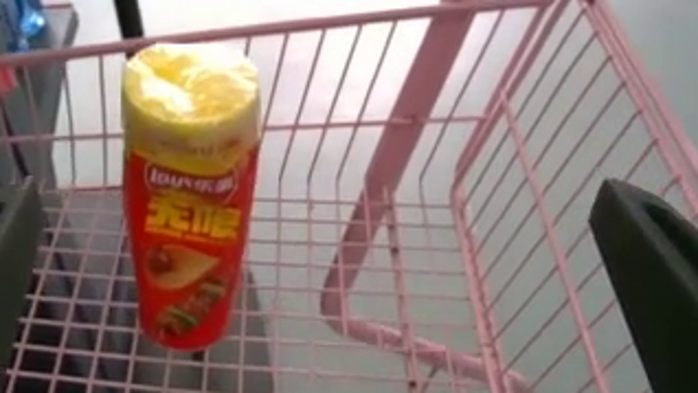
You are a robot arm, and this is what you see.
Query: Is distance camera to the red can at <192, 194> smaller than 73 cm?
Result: Yes
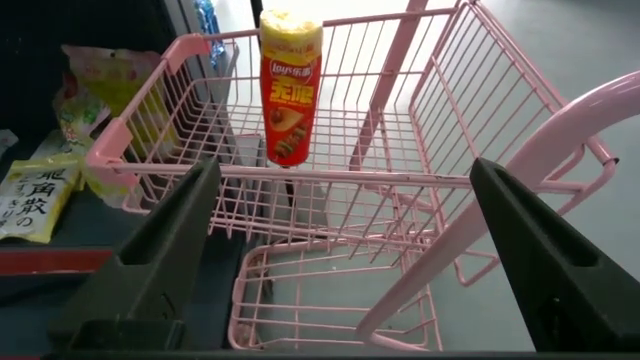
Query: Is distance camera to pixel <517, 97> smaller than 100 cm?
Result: No
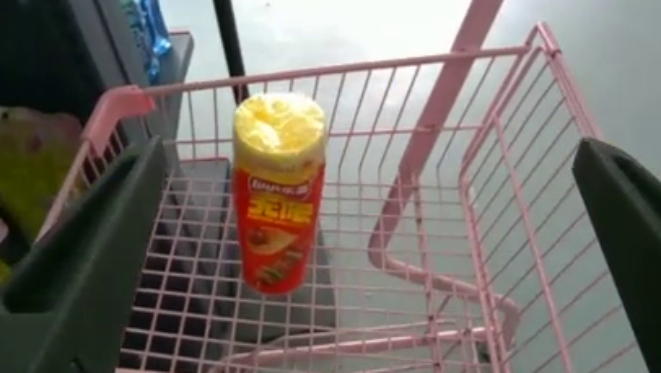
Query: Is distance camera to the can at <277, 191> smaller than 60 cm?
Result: Yes
